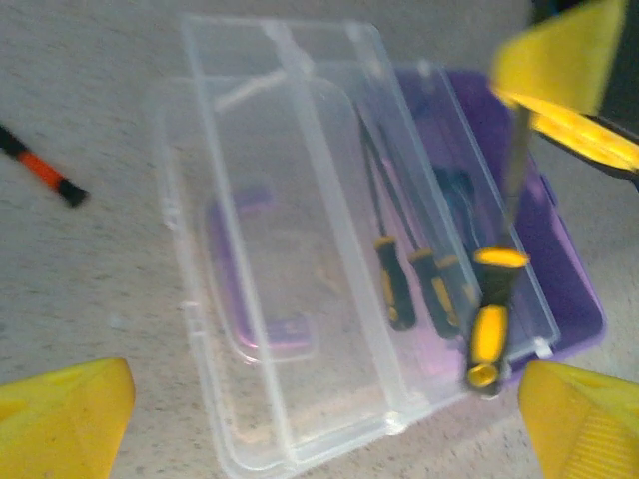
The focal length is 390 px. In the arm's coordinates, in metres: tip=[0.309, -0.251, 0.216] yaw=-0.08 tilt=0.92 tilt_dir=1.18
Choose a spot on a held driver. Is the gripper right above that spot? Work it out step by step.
Held driver: pixel (488, 324)
Spot straight below the gripper: (219, 391)
Error right in the picture ≈ 0.079 m
Error up in the picture ≈ 0.023 m
Picture right, in the arm's axes = (cos(yaw), sin(yaw)) = (cos(-0.08), sin(-0.08)) = (0.997, -0.080)
Picture up, in the arm's axes = (-sin(yaw), cos(yaw)) = (0.080, 0.997)
Move = error right × picture right + error up × picture up = 0.079 × (0.997, -0.080) + 0.023 × (0.080, 0.997) = (0.081, 0.017) m
Target = tip + move = (0.309, -0.251) + (0.081, 0.017) = (0.390, -0.234) m
Distance to move = √(0.081² + 0.017²) = 0.083 m
Lined up (within 0.02 m)? 0.083 ≥ 0.02, so no
